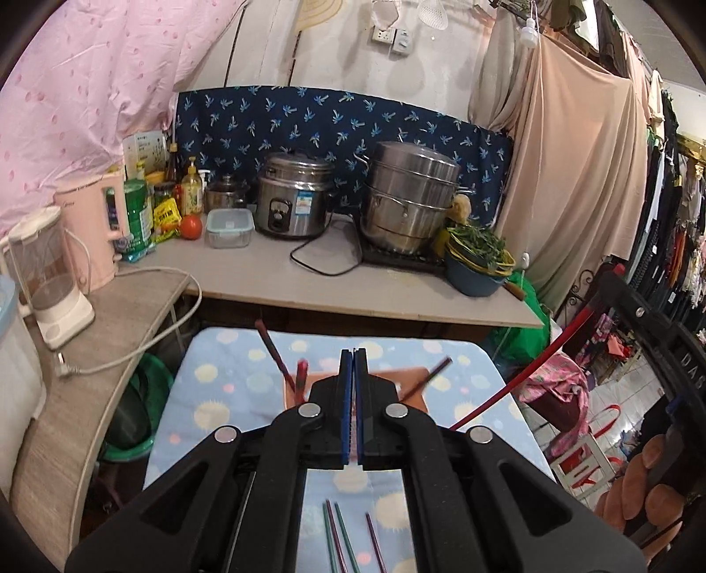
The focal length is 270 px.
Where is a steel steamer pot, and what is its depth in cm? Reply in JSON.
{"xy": [410, 184], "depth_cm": 68.9}
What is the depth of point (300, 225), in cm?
82.7
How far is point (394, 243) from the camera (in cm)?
80.7
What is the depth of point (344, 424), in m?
0.07
